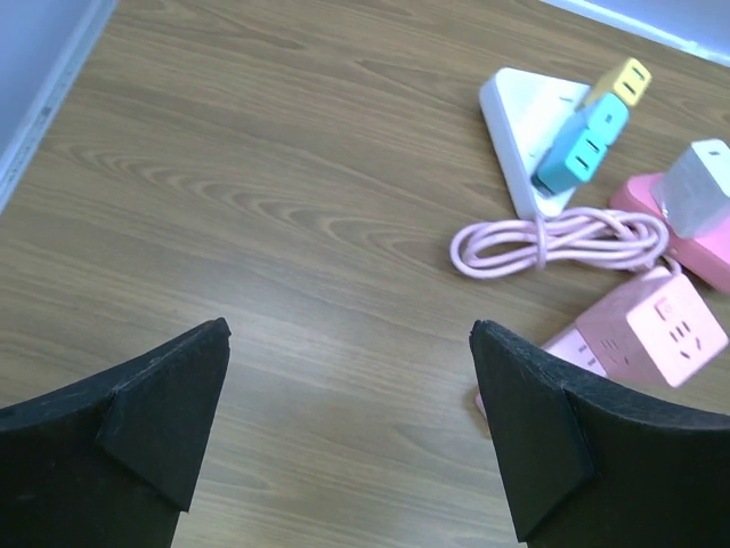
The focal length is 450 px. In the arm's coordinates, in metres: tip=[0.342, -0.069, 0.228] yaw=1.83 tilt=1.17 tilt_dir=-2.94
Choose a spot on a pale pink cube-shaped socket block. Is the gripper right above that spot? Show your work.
Pale pink cube-shaped socket block: pixel (653, 331)
Going straight down, the gripper lands at: (327, 375)
Offset right in the image: about 0.215 m
Offset up in the image: about 0.023 m
Image right, in the arm's axes = (cos(yaw), sin(yaw)) = (cos(1.83), sin(1.83)) = (-0.256, 0.967)
Image up, in the arm's axes = (-sin(yaw), cos(yaw)) = (-0.967, -0.256)
Move = offset right * image right + offset up * image up = 0.215 * (-0.256, 0.967) + 0.023 * (-0.967, -0.256) = (-0.077, 0.202) m
Goal = tip + move = (0.342, -0.069) + (-0.077, 0.202) = (0.265, 0.133) m
Distance to move = sqrt((-0.077)^2 + 0.202^2) = 0.216 m
Lined up (within 0.02 m)? 0.216 >= 0.02, so no
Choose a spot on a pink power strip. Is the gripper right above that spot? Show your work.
Pink power strip: pixel (703, 256)
Going straight down, the gripper lands at: (327, 375)
Offset right in the image: about 0.313 m
Offset up in the image: about 0.096 m
Image right, in the arm's axes = (cos(yaw), sin(yaw)) = (cos(1.83), sin(1.83)) = (-0.256, 0.967)
Image up, in the arm's axes = (-sin(yaw), cos(yaw)) = (-0.967, -0.256)
Move = offset right * image right + offset up * image up = 0.313 * (-0.256, 0.967) + 0.096 * (-0.967, -0.256) = (-0.173, 0.278) m
Goal = tip + move = (0.342, -0.069) + (-0.173, 0.278) = (0.169, 0.209) m
Distance to move = sqrt((-0.173)^2 + 0.278^2) = 0.327 m
Lined up (within 0.02 m)? 0.327 >= 0.02, so no
